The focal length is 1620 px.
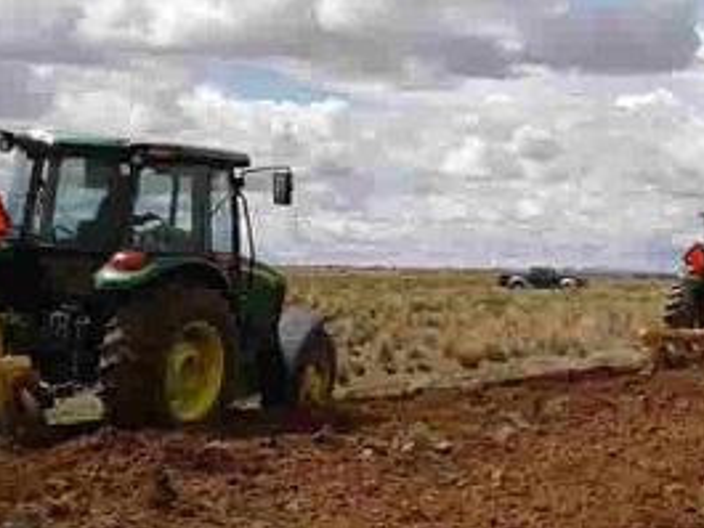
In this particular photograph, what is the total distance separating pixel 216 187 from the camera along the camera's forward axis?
14.2 metres

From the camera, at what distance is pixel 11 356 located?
12.9 m

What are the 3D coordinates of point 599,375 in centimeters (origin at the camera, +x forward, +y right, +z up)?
(2108, 322, -146)

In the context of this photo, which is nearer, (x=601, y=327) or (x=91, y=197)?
(x=91, y=197)

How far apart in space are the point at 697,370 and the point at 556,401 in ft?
15.2

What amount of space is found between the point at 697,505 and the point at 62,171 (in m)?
6.07

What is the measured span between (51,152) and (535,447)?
455cm

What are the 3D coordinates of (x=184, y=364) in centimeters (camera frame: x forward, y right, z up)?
(1365, -134, -83)

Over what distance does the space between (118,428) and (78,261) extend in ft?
4.98

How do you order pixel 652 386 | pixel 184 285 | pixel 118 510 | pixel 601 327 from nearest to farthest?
1. pixel 118 510
2. pixel 184 285
3. pixel 652 386
4. pixel 601 327

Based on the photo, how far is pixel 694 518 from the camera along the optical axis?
988cm

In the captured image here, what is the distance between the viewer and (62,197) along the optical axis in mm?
13704

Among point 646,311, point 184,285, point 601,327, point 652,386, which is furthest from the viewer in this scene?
point 646,311

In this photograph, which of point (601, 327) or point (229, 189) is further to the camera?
point (601, 327)

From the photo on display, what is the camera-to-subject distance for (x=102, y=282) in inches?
510

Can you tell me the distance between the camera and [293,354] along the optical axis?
586 inches

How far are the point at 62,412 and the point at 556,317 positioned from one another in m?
25.6

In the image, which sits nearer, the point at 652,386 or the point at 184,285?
the point at 184,285

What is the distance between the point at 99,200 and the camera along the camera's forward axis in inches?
540

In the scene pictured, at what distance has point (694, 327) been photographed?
23.2 m

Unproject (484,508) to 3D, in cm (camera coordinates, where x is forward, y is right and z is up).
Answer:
(1022, 83, -154)

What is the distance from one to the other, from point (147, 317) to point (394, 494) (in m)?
3.01

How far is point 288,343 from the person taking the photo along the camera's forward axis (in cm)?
1499
